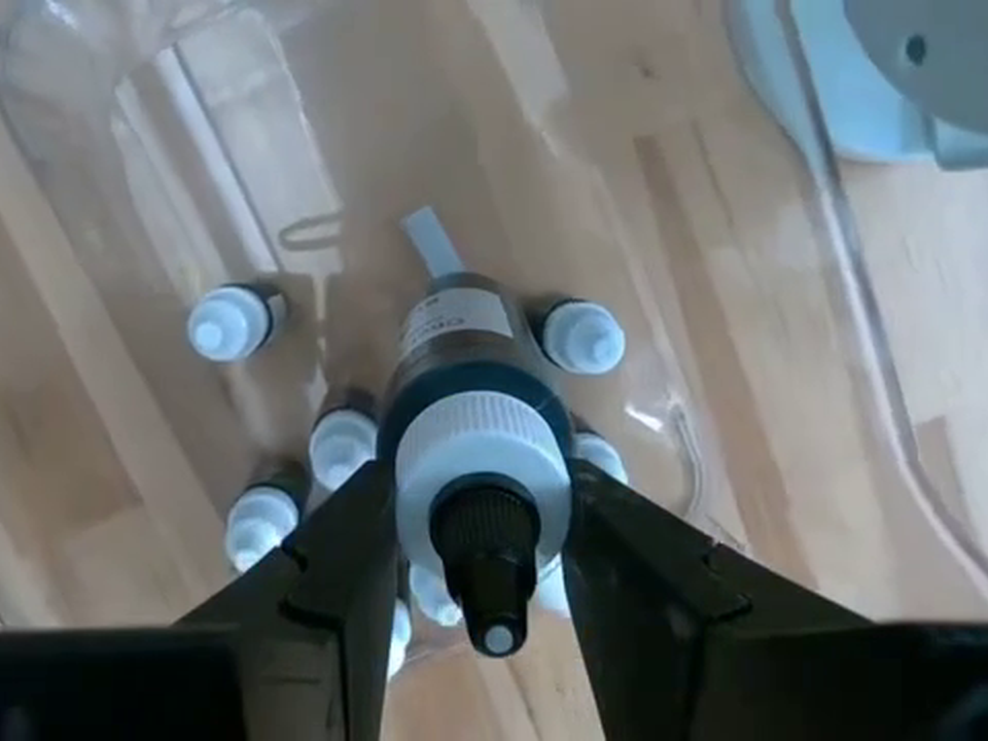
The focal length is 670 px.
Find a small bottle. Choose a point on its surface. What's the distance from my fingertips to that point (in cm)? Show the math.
Where the fingertips would meet: at (484, 487), depth ≈ 10.9 cm
Small bottle: at (235, 318), depth ≈ 15.3 cm
Ahead = object depth - fingertip depth = 15.3 - 10.9 = 4.4 cm
Right of the fingertips ≈ -5.3 cm
Down from the fingertips ≈ -3.1 cm
Distance = sqrt(ahead^2 + right^2 + down^2) = sqrt(4.4^2 + (-5.3)^2 + (-3.1)^2) = 7.6 cm
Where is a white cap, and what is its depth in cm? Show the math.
Location: (583, 340)
Opposite edges: (542, 337), (624, 337)
Span in pixels = 624 - 542 = 82 px
Real span ≈ 2.1 cm
Distance from the camera = focal length * real span / span in pixels = 670 * 2.1 / 82 = 17.2 cm
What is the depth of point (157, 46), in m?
0.183
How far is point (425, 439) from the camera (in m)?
0.098
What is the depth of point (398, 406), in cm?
11.3
